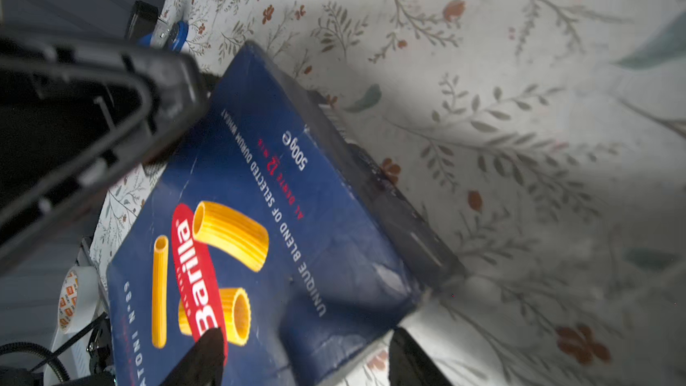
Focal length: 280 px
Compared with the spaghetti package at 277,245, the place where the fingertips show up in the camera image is lower.
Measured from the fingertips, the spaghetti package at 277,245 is 3.4 cm away.
